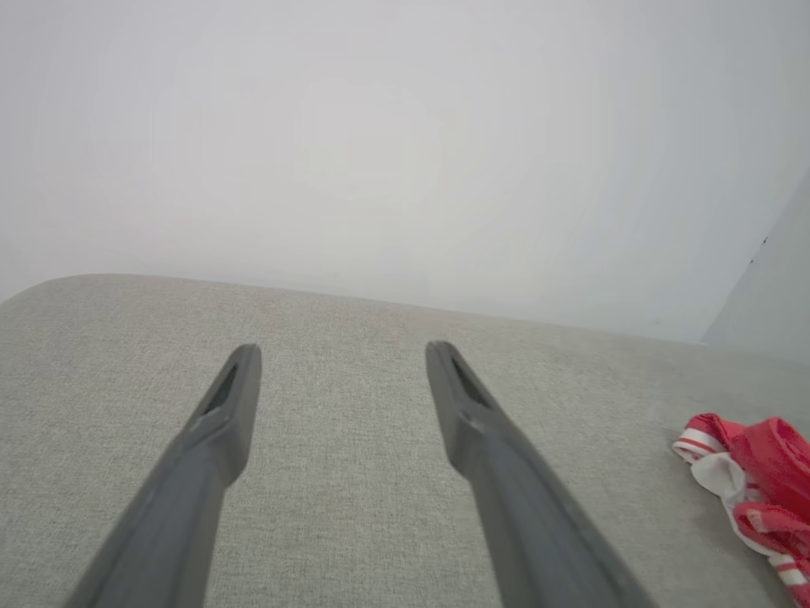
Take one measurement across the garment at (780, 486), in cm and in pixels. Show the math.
Physical span ≈ 9.3 cm
Endpoints: (780, 419), (780, 575)
Span in the image = 575 - 419 = 156 px
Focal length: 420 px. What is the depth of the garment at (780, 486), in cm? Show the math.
Depth = focal length × physical span / span in the image = 420 × 9.3 / 156 = 25.0 cm
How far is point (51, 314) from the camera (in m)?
0.398
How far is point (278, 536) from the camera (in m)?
0.224
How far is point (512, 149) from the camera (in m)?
0.573
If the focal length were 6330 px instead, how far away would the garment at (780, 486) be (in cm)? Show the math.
Depth = focal length × physical span / span in the image = 6330 × 9.3 / 156 = 377.4 cm
